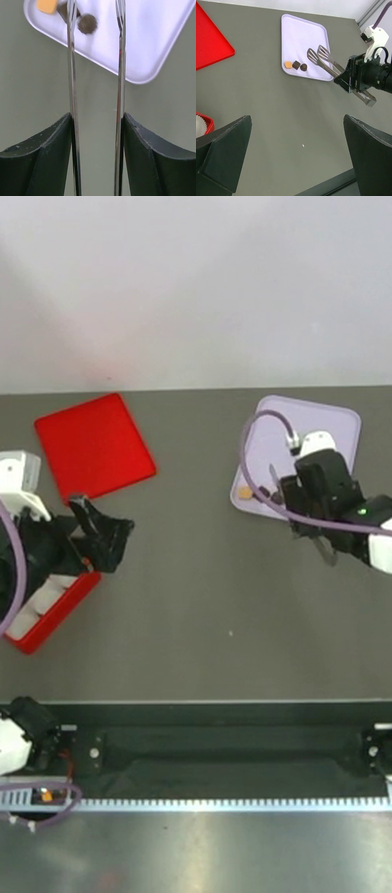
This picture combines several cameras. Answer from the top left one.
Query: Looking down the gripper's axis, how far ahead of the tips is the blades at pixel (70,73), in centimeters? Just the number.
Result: 11.2
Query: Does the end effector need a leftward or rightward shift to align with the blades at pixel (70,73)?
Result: left
